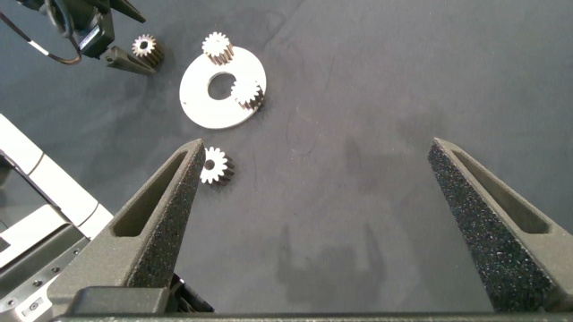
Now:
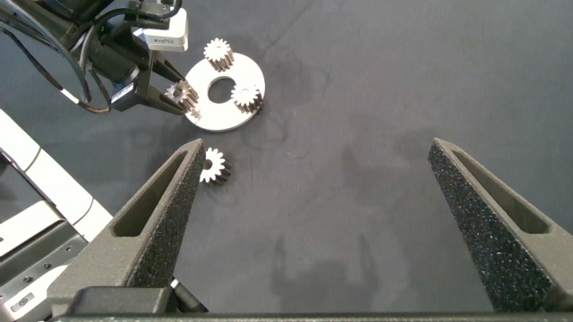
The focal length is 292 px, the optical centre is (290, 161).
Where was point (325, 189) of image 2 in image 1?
[331, 186]
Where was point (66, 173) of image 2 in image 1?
[69, 177]
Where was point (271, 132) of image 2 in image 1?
[274, 129]
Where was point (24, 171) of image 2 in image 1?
[28, 175]
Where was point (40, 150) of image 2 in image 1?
[43, 155]
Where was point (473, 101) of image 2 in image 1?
[483, 90]
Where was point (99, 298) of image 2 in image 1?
on the gripper
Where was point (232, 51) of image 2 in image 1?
[231, 45]
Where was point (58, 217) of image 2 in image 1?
[64, 221]
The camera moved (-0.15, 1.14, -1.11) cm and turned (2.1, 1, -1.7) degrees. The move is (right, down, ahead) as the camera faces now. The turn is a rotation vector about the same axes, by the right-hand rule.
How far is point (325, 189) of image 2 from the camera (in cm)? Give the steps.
Same point in image 1: (331, 186)
Lens distortion: small
Without the rotation = (331, 186) rotated by (-2.1, -1, 1.7) degrees = (325, 198)
Parallax in y = 198 − 189 = 9 px, too small to triangulate
Depth by eye ≈ 40.4 cm
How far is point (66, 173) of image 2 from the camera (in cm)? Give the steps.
Same point in image 1: (69, 177)
Lens distortion: small
Without the rotation = (69, 177) rotated by (-2.1, -1, 1.7) degrees = (60, 181)
Parallax in y = 181 − 173 = 8 px, too small to triangulate
Depth by eye ≈ 46.2 cm
